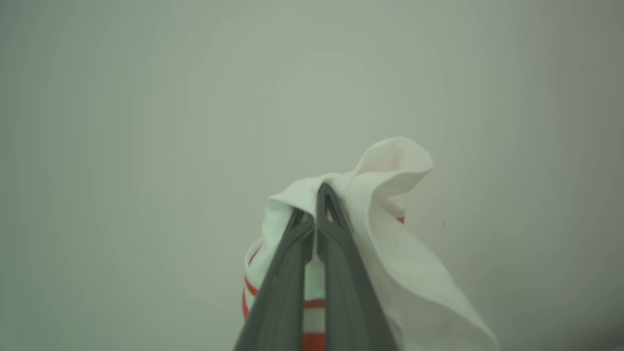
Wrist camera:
Q1. How far off is the point at column 541, row 250 from the point at column 450, row 143 in centimeters? Leave out the unit.
A1. 27.7

Q2. How far off is the point at column 287, row 85 from the point at column 73, row 258 in centimeters? Leave out the unit.
A2. 46.5

Q3. How far off is the point at column 118, row 291 from the point at column 205, row 32 in centimeters? Leave out the unit.
A3. 46.7

Q4. Camera distance of the point at column 118, row 291 in centimeters? Leave out the unit.
A4. 40.9

Q5. How far is the point at column 235, row 95 from me, looking through this camera in centimeters? Leave out the unit.
A5. 36.4

